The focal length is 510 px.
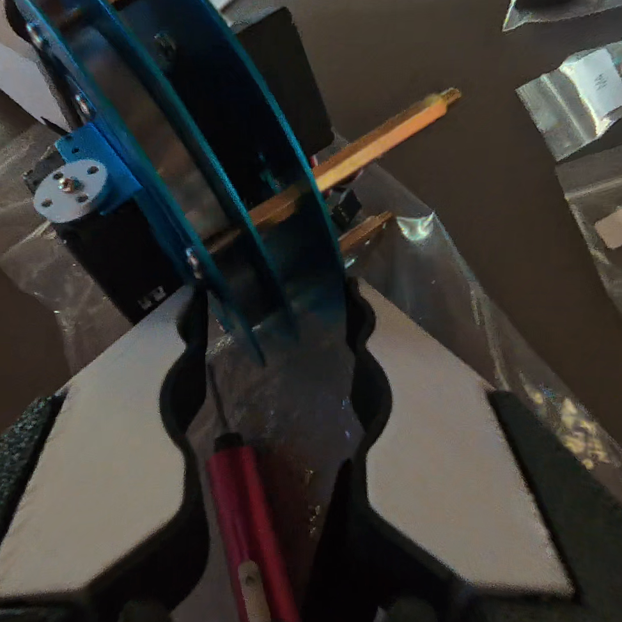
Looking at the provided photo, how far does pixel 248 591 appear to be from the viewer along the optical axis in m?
0.16

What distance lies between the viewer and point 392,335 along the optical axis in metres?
0.11

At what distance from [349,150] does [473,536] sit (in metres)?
0.09

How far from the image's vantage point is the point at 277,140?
11.1cm

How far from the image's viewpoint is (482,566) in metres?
0.06

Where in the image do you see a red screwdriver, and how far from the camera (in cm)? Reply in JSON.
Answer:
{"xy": [252, 541], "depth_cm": 16.5}

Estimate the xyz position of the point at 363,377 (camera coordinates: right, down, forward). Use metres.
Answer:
(0.010, 0.014, 0.105)

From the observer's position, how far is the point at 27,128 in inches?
13.60

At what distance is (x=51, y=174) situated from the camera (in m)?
0.13

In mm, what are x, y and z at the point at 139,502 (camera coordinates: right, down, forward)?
(-24, 27, 70)

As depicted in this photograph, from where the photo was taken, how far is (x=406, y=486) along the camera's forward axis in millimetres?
75

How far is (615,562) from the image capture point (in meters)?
0.07

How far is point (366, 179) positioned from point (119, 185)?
111mm
